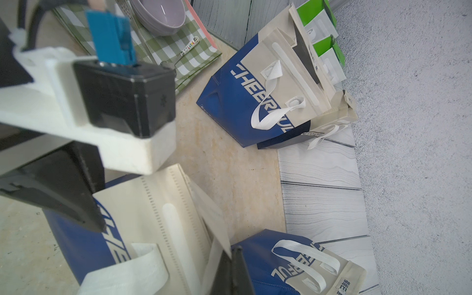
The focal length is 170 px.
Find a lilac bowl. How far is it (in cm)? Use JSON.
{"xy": [161, 14], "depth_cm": 37.6}
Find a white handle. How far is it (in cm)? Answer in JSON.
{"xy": [290, 245], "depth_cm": 38.6}
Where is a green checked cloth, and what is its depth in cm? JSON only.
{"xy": [166, 46], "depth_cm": 38.6}
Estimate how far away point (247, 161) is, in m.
0.519
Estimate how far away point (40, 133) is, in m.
0.094
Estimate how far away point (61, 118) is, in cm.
7.3
